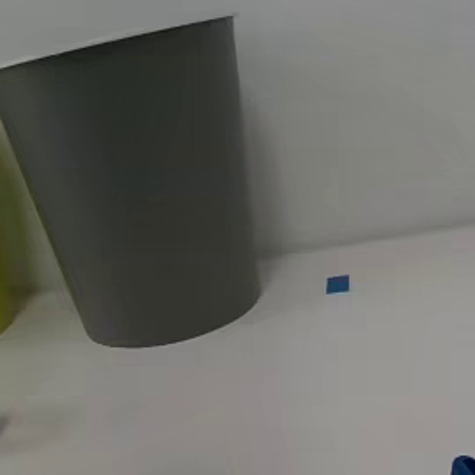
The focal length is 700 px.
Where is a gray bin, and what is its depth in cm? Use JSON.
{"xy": [139, 178], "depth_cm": 49.7}
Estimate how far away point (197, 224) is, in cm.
52.1
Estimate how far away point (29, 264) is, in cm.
74.3
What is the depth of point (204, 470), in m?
0.375
